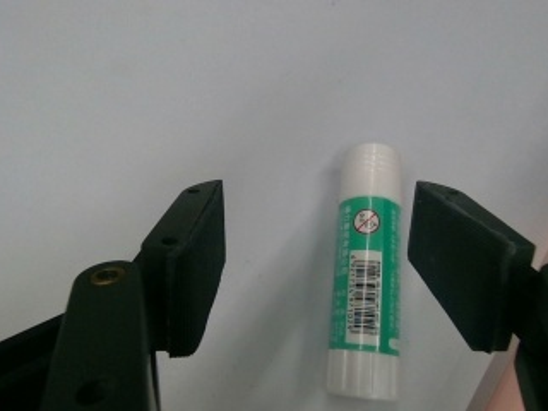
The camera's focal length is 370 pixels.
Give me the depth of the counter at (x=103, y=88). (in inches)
7.4 in.
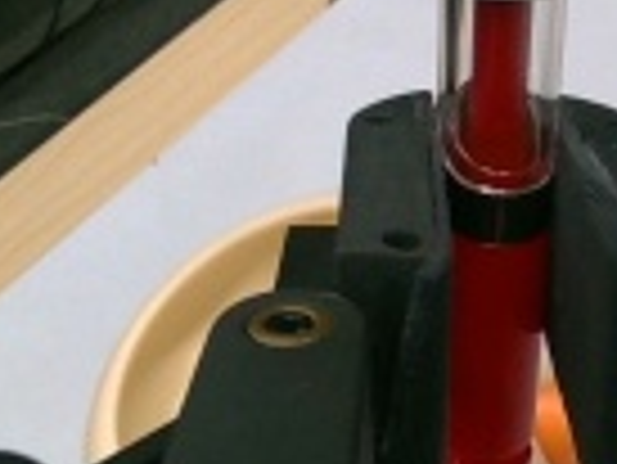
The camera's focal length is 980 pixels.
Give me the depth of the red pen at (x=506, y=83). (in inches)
3.6 in.
